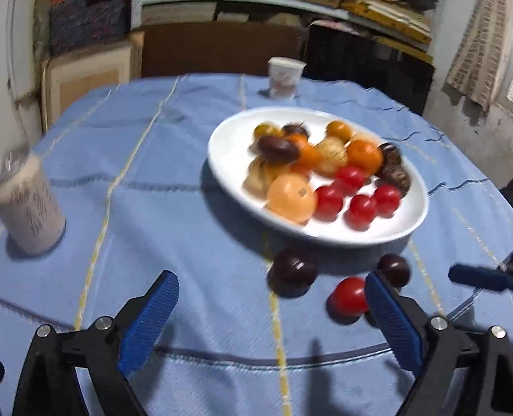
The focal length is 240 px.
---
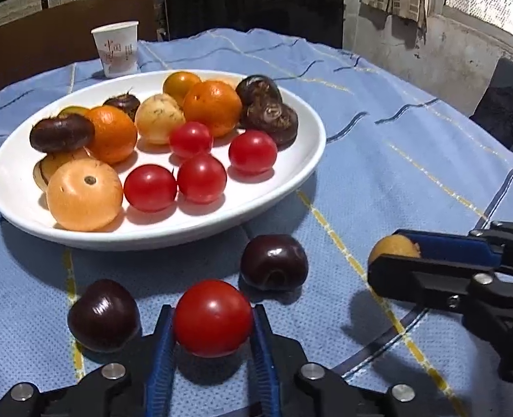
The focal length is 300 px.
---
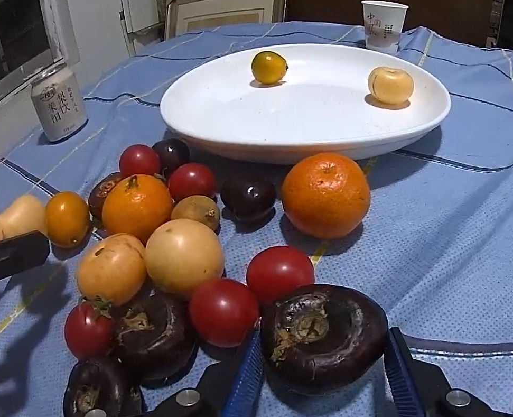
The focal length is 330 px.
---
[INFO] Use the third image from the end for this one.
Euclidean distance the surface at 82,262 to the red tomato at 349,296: 0.218 metres
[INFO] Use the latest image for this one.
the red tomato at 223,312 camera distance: 0.128 metres
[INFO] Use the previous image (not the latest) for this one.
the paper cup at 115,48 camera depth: 0.368 metres
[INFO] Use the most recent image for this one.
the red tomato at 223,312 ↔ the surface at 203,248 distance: 0.034 metres
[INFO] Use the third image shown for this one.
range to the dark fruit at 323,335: 0.104 metres
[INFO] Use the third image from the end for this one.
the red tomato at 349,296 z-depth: 0.152 metres
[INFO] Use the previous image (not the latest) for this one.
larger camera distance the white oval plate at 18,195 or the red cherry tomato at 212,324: the white oval plate
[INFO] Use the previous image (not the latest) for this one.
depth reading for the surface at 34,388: 0.053 metres
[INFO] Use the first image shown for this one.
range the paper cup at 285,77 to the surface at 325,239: 0.382 metres
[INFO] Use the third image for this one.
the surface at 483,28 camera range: 0.898 metres
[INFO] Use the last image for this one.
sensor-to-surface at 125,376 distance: 0.118 metres
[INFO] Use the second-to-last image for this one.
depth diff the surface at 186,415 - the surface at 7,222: -0.066 metres
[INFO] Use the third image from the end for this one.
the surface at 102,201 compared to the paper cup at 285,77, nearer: the surface at 102,201
